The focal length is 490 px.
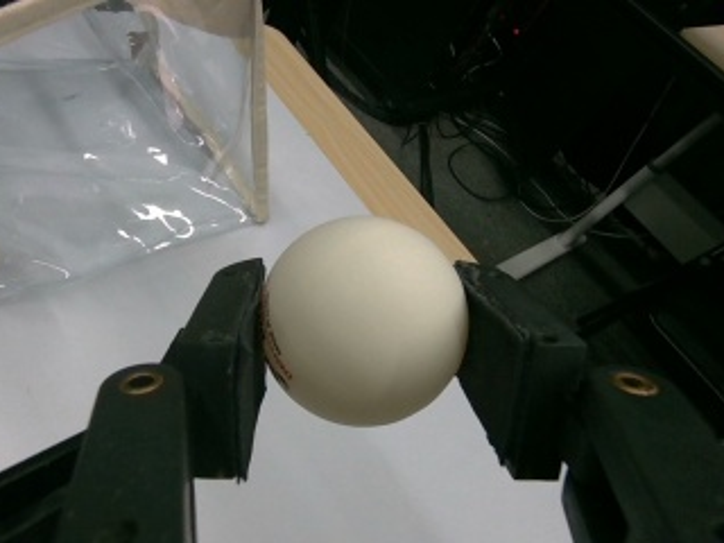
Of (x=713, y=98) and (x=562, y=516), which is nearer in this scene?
(x=562, y=516)

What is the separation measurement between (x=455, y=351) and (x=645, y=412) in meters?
0.031

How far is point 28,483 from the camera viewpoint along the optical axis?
0.059 meters

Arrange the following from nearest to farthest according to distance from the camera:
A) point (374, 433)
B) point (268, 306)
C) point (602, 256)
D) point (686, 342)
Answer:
point (268, 306), point (374, 433), point (686, 342), point (602, 256)

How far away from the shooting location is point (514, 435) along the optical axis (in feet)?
0.256

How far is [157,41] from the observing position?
41.3 cm

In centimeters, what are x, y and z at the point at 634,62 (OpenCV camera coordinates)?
(68.2, -52.7, 129.4)

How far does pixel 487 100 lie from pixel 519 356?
2.039 metres

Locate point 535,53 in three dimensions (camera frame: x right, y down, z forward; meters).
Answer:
(0.590, -0.751, 1.741)

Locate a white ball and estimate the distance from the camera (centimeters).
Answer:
(365, 320), 8.3 centimeters

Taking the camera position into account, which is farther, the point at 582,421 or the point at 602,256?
the point at 602,256

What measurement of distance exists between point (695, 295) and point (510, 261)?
0.543 m

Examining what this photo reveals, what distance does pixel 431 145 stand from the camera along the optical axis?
171.7 centimetres

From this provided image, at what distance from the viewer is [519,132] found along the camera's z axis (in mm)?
1763

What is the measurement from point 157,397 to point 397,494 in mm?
281

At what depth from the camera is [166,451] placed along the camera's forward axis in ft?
0.179

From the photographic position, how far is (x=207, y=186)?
38.4 cm

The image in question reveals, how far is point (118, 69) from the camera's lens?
1.364 ft
